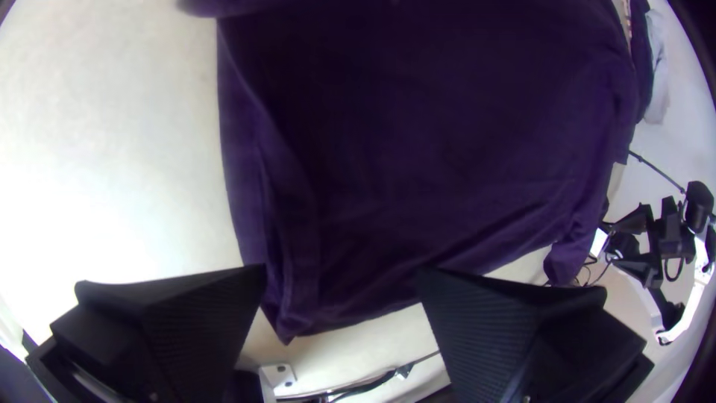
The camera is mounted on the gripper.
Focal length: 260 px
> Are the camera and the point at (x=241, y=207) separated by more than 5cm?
Yes.
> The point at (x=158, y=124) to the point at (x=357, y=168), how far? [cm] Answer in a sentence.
From the point at (x=158, y=124) to the point at (x=357, y=168) it is 8.8cm.
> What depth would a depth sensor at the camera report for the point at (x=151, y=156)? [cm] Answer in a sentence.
By my estimate, the point at (x=151, y=156) is 8.4cm from the camera.
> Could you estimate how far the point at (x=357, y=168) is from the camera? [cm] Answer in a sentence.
In this image, the depth of the point at (x=357, y=168) is roughly 11.4cm.
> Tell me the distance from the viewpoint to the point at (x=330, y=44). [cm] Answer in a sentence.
From where the picture was taken, the point at (x=330, y=44) is about 8.5cm away.
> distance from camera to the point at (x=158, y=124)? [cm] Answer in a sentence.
The point at (x=158, y=124) appears at a camera distance of 8.0cm.
